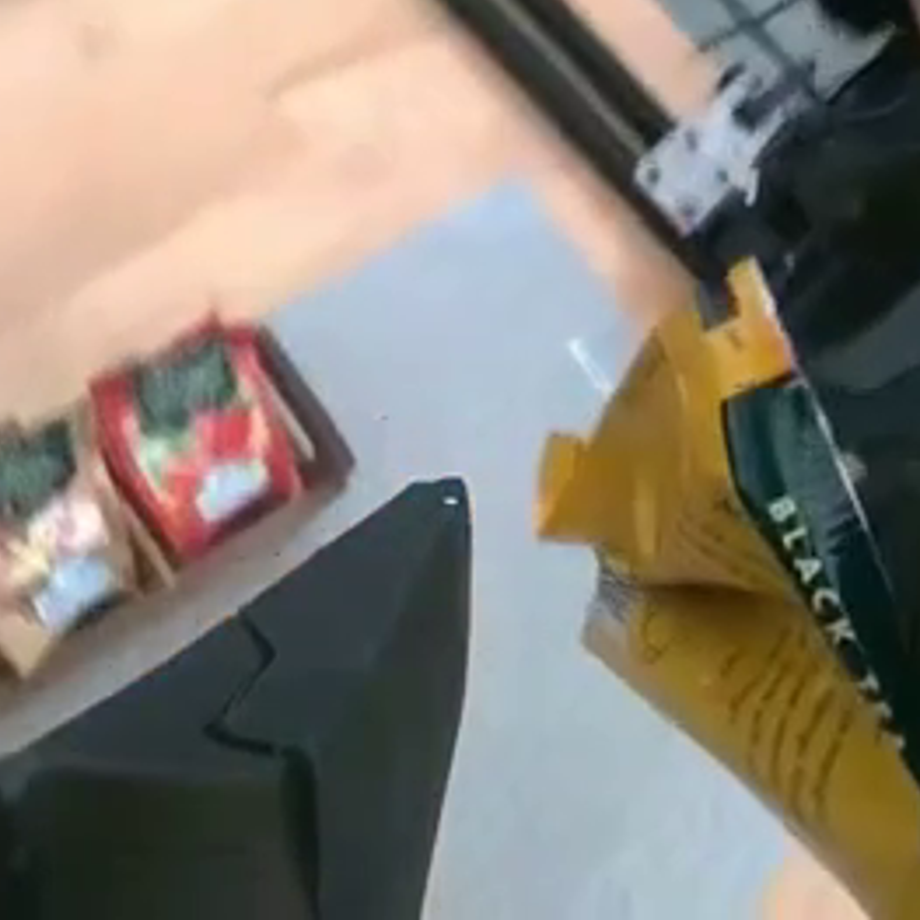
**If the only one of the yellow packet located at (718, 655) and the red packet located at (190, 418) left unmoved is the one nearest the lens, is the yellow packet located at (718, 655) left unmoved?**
Yes

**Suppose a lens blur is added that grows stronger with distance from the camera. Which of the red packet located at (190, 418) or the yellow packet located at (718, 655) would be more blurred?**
The red packet

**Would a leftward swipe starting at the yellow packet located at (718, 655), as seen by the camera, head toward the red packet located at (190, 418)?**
Yes

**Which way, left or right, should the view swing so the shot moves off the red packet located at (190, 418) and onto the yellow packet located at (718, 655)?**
Right

